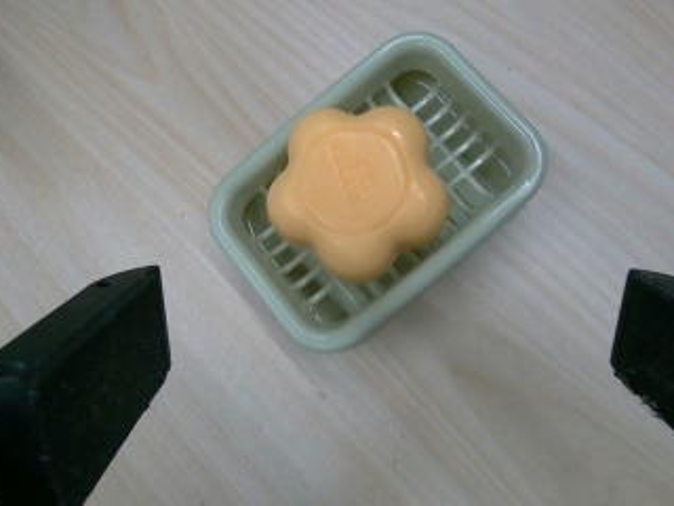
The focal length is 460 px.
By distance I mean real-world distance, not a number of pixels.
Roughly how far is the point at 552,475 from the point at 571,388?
3.5 cm

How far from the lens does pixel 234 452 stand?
20.1 centimetres

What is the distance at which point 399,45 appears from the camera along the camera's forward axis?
19.0cm

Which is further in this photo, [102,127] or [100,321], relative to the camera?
[102,127]

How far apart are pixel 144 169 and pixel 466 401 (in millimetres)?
187

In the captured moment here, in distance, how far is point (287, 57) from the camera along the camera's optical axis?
22.6cm

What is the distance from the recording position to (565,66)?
0.20 metres

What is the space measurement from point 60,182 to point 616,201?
10.47 inches

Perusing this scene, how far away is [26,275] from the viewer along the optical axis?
0.23 metres

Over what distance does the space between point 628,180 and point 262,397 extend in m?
0.19

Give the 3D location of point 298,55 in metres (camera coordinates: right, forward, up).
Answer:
(-0.019, 0.225, 0.097)

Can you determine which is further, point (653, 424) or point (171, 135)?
point (171, 135)

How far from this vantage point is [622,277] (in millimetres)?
191

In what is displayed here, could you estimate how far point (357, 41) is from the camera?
221 mm

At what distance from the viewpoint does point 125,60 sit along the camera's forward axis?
0.24 metres

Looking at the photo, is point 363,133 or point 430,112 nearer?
point 363,133

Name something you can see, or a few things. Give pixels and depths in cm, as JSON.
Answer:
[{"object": "green dish", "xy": [512, 144], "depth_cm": 18.0}]

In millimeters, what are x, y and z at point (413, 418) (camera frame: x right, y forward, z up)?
(33, 193, -70)
